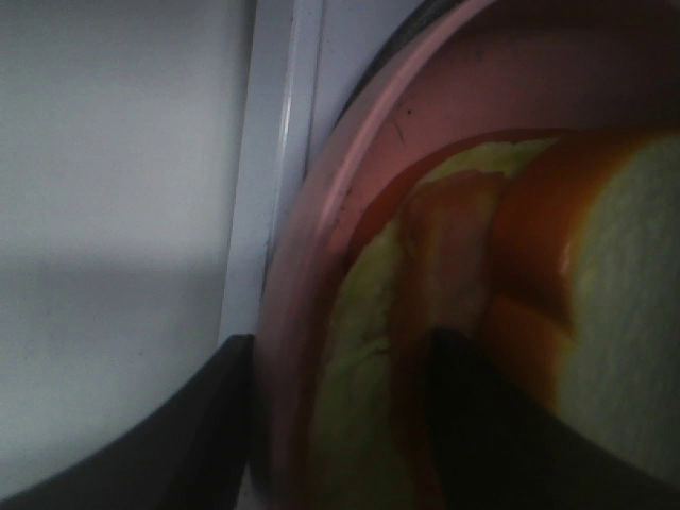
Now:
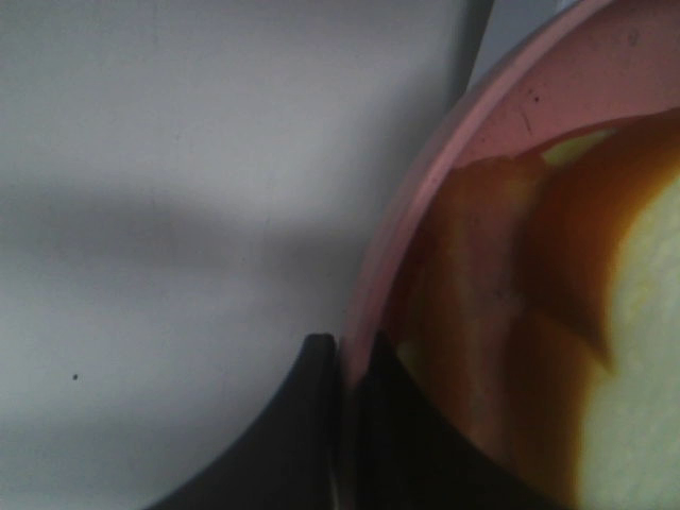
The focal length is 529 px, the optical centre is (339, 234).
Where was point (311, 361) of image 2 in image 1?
on the gripper
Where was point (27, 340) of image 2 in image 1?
out of view
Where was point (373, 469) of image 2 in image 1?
on the gripper
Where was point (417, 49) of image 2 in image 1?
[185, 108]
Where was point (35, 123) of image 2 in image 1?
out of view
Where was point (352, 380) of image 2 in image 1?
on the gripper
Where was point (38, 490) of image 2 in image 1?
out of view
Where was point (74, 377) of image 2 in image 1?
out of view
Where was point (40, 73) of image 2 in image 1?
out of view
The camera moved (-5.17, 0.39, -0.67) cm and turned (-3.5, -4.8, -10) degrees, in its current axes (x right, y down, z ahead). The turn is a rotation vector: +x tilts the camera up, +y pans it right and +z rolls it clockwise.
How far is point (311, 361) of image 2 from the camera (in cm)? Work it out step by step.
In image 1: it moves with the camera, so can't triangulate
Depth ≈ 10.0 cm
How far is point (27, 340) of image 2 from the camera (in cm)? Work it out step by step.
In image 1: out of view, so can't triangulate
Depth ≈ 14.5 cm
